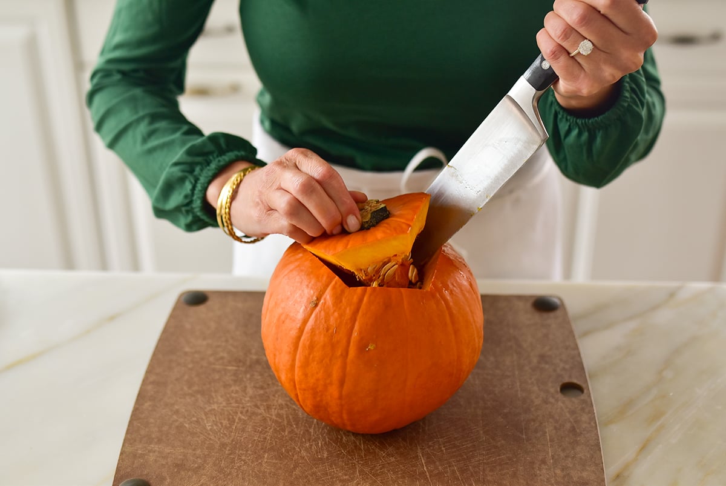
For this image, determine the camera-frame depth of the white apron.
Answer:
1272 millimeters
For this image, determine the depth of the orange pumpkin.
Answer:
874 millimeters
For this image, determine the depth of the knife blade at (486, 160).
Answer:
936 millimeters
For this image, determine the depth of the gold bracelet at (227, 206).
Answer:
1008 millimeters
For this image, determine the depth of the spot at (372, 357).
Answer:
878 millimeters
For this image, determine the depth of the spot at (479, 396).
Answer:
991 millimeters
